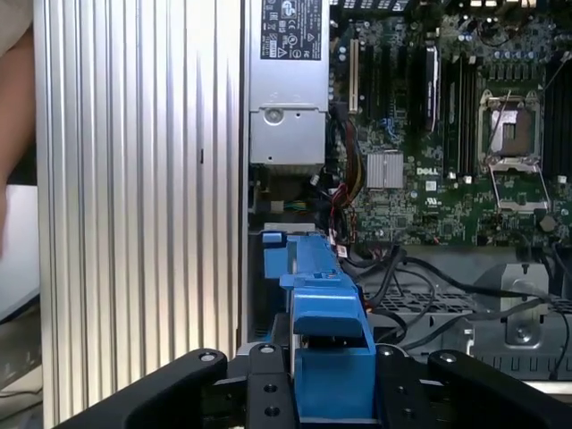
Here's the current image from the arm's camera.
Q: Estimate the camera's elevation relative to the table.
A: About 459 millimetres.
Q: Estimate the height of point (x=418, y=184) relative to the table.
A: About 23 millimetres.
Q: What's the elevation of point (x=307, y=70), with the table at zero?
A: About 166 millimetres.
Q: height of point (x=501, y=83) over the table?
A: About 28 millimetres.
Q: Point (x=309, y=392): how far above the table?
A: About 359 millimetres.
